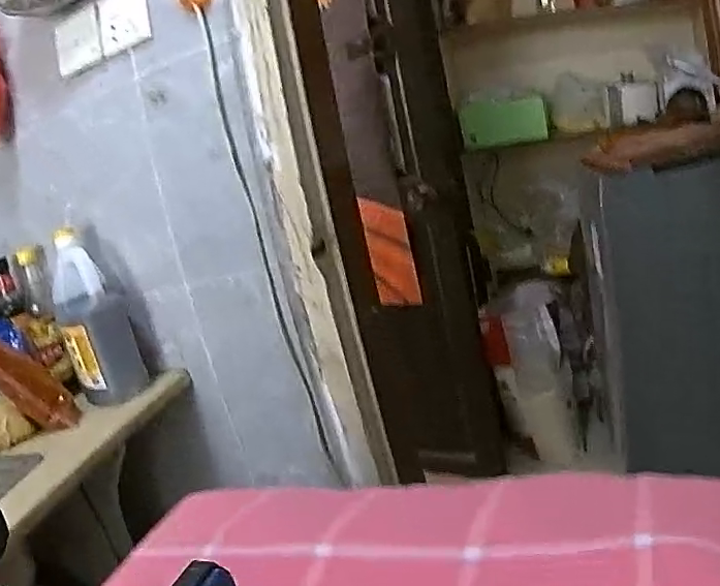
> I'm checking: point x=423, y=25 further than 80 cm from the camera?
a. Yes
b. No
a
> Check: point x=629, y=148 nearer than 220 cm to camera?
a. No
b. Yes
b
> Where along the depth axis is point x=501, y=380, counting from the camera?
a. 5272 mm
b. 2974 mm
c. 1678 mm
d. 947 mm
c
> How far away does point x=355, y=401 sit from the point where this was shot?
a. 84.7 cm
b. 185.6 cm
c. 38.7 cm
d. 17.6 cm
a
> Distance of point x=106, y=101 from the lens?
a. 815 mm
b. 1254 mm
a
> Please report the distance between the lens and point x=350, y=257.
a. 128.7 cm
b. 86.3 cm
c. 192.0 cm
b
